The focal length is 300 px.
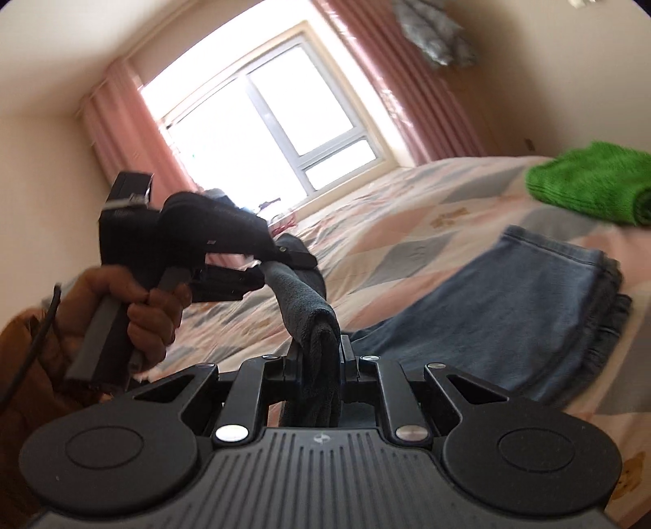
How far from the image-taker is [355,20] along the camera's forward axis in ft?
4.980

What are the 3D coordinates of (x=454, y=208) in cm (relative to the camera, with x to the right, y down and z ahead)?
(25.3, -13.6, 55.0)

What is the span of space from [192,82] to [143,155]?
106.7 cm

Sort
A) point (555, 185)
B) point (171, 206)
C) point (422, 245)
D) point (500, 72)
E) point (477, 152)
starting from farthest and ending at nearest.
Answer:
1. point (477, 152)
2. point (500, 72)
3. point (422, 245)
4. point (555, 185)
5. point (171, 206)

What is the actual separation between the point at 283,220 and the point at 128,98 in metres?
1.819

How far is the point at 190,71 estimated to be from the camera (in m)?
2.224

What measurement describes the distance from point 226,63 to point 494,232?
10.306 ft

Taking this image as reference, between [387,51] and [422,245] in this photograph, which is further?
[387,51]

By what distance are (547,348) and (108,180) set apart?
119.64 inches

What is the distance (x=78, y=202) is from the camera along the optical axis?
1717 mm

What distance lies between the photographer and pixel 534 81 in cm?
114.6

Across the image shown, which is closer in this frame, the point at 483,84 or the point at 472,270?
the point at 472,270

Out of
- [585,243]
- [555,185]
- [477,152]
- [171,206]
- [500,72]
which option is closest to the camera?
[171,206]

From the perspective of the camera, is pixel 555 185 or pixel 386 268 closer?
pixel 555 185

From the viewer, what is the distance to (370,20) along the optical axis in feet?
4.953

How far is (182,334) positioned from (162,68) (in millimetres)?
2492

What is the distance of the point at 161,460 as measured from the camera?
0.145 ft

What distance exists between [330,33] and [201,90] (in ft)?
4.931

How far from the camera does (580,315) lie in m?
0.170

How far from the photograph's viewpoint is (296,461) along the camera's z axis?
49mm

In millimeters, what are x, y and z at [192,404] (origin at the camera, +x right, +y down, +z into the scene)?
(-33, 31, 65)

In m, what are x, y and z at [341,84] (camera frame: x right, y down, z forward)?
(0.144, -1.856, 2.488)

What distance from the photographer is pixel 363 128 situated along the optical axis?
104.29 inches
